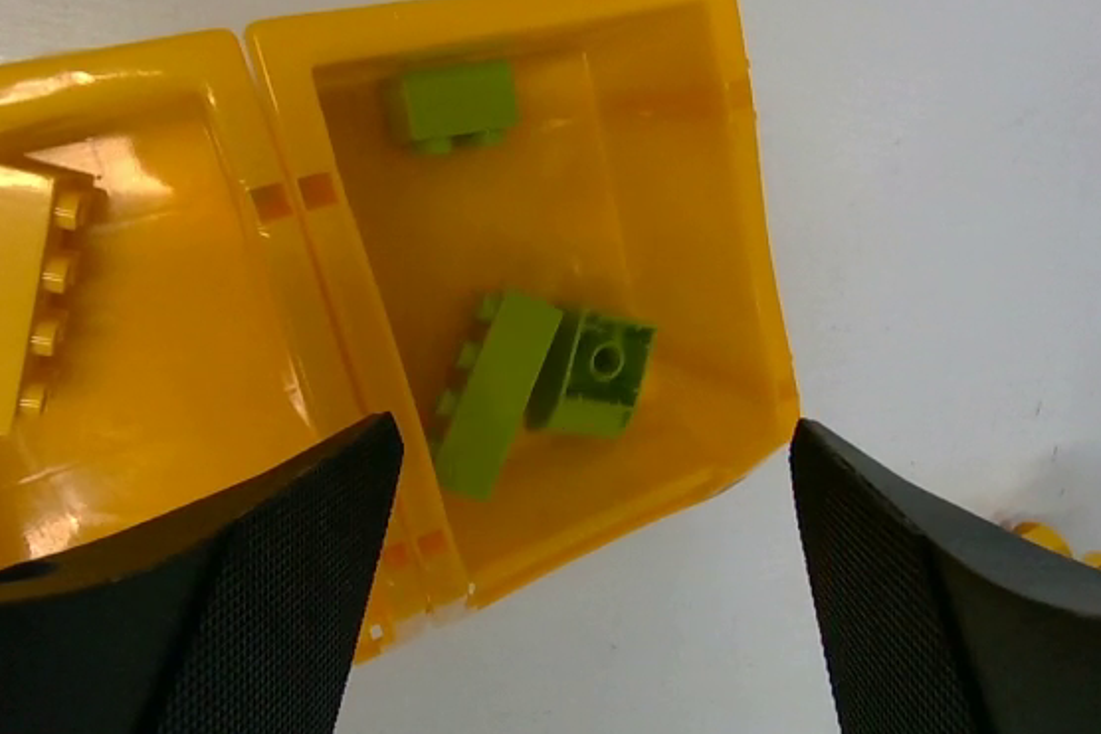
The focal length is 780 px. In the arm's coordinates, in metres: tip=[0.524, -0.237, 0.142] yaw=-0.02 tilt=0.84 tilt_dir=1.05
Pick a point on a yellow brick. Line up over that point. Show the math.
Yellow brick: at (32, 283)
Where the gripper would land: (434, 332)
Offset right in the image ≈ -0.101 m
Offset up in the image ≈ 0.024 m
Image right, in the arm's axes = (cos(yaw), sin(yaw)) = (cos(-0.02), sin(-0.02)) = (1.000, -0.020)
Image up, in the arm's axes = (-sin(yaw), cos(yaw)) = (0.020, 1.000)
Move = offset right · image right + offset up · image up = -0.101 · (1.000, -0.020) + 0.024 · (0.020, 1.000) = (-0.101, 0.026) m
New position = tip + move = (0.524, -0.237) + (-0.101, 0.026) = (0.423, -0.211) m
Length of the move = √((-0.101)² + 0.026²) = 0.104 m
Lined up before moving (within 0.02 m)? 0.104 ≥ 0.02, so no
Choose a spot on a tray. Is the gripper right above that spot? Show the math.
Tray: at (755, 254)
Where the gripper would land: (434, 332)
Offset right in the image ≈ 0.075 m
Offset up in the image ≈ 0.030 m
Image right, in the arm's axes = (cos(yaw), sin(yaw)) = (cos(-0.02), sin(-0.02)) = (1.000, -0.020)
Image up, in the arm's axes = (-sin(yaw), cos(yaw)) = (0.020, 1.000)
Move = offset right · image right + offset up · image up = 0.075 · (1.000, -0.020) + 0.030 · (0.020, 1.000) = (0.076, 0.028) m
New position = tip + move = (0.524, -0.237) + (0.076, 0.028) = (0.600, -0.209) m
Length of the move = √(0.076² + 0.028²) = 0.081 m
Lined up (within 0.02 m)? 0.081 ≥ 0.02, so no
